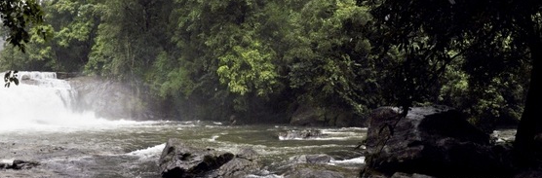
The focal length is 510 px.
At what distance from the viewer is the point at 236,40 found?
26.1 m

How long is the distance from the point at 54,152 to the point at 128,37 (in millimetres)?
18942

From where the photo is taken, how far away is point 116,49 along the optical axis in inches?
1249

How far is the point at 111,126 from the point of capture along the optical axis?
2418cm

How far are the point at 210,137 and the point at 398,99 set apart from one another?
11.5 meters

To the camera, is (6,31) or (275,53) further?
(6,31)

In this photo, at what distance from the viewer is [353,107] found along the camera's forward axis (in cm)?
2407

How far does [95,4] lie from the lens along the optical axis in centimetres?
3771

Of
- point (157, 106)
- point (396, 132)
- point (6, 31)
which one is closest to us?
point (396, 132)

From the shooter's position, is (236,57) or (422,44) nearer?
(422,44)

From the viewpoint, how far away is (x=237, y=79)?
2610cm

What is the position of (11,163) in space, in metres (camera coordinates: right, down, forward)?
(-5.62, 1.63, 10.60)

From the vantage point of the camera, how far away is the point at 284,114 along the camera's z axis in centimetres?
2744

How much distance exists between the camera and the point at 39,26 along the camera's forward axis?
666 cm

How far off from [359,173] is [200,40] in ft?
64.4

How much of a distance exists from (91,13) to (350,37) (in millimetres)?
22367

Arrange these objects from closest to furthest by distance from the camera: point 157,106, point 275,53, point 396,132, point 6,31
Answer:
point 396,132
point 275,53
point 157,106
point 6,31

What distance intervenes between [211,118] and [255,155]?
17677mm

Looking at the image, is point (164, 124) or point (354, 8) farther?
point (164, 124)

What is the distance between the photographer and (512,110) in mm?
21601

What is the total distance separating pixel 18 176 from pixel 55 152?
3.63 metres

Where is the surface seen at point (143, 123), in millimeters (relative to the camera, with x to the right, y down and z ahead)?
(-6988, 1876, 27555)

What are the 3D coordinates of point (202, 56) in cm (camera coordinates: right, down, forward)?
(-378, -177, 2789)
